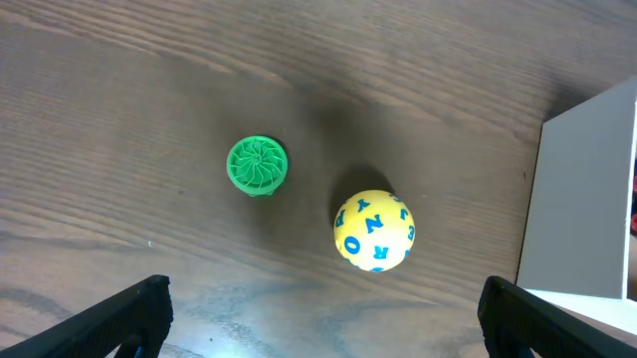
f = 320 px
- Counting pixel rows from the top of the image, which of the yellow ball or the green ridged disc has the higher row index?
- the yellow ball
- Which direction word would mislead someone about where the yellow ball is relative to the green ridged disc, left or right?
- left
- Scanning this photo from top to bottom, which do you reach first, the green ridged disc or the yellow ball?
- the green ridged disc
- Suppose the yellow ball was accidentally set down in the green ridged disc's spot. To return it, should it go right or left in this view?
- right
